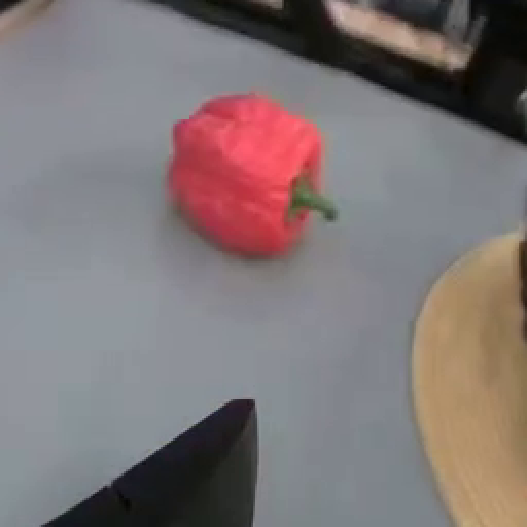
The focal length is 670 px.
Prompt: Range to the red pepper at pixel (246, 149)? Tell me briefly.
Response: In this image, the depth of the red pepper at pixel (246, 149) is roughly 32.8 centimetres.

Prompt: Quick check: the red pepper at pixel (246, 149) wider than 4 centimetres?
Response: Yep

